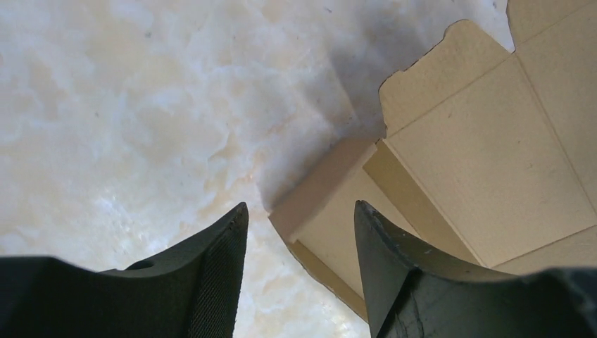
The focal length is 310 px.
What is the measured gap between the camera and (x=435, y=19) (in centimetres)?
25.6

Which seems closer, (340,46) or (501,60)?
(501,60)

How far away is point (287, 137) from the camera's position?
24.5cm

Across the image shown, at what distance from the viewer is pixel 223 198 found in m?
0.243

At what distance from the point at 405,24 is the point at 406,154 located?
114 millimetres

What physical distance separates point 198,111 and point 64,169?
0.323 ft

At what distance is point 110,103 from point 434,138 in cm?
22.3

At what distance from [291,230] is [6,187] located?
193 mm

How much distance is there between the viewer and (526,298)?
0.039 m

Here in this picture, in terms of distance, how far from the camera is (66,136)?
20.3 centimetres

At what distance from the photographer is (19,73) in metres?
0.188

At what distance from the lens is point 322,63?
239 mm

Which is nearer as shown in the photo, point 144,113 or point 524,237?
point 144,113

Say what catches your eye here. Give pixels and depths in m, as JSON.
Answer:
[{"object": "box", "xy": [486, 176], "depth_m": 0.223}]

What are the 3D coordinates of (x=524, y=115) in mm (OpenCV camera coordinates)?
(145, -35, 198)

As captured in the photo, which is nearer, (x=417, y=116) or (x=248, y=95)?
(x=417, y=116)

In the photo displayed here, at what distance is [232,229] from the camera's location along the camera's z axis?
0.365 feet

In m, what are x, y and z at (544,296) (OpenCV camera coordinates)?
(0.029, 0.015, 0.037)
